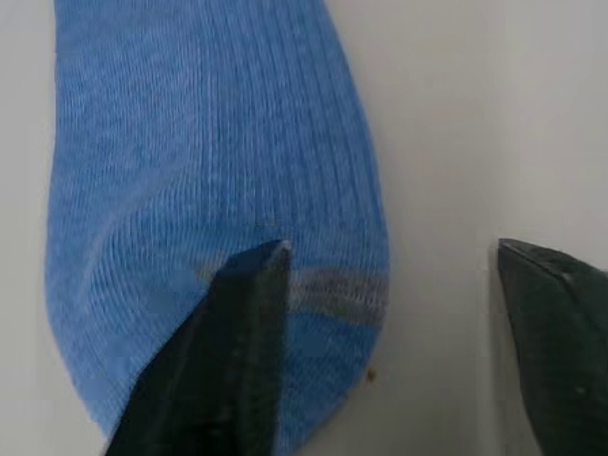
The range from the camera to the point at (415, 48) is twelve centimetres.
In this photo, of the point at (482, 121) and the point at (231, 319), the more distant one is the point at (482, 121).
Between the point at (329, 234) and the point at (162, 83), the one more in the foreground is the point at (329, 234).
The camera is separated from the point at (158, 3) by fourteen centimetres.
The camera's distance to the point at (136, 403) comes out to six centimetres.
The direct distance between the point at (329, 234) and the point at (136, 403) works out to five centimetres.
